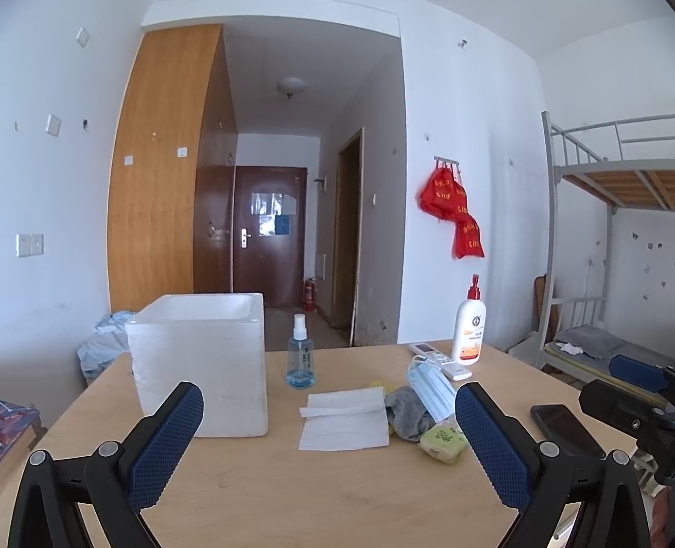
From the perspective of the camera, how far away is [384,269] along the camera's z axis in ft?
6.870

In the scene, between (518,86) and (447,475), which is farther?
(518,86)

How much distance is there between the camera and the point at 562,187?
6.555 ft

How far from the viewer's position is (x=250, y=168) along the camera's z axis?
12.902ft

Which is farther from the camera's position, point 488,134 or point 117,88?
point 488,134

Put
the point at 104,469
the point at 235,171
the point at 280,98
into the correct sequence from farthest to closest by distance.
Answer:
1. the point at 235,171
2. the point at 280,98
3. the point at 104,469

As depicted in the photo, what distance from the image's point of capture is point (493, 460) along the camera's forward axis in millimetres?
69

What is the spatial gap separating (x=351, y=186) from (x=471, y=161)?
147.1 centimetres

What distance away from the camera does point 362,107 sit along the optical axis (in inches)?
96.62

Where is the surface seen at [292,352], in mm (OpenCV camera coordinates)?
(-75, 132, 488)

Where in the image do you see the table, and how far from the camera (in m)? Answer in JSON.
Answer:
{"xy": [326, 517], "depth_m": 0.215}

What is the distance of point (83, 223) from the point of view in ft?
3.682

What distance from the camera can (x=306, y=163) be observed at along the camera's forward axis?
4137 millimetres

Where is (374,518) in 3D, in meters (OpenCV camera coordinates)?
(0.038, 0.231, 0.214)

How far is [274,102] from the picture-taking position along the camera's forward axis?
2.893m

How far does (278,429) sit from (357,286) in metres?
2.251

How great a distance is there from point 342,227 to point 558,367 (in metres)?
2.465

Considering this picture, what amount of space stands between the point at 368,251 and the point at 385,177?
619 mm
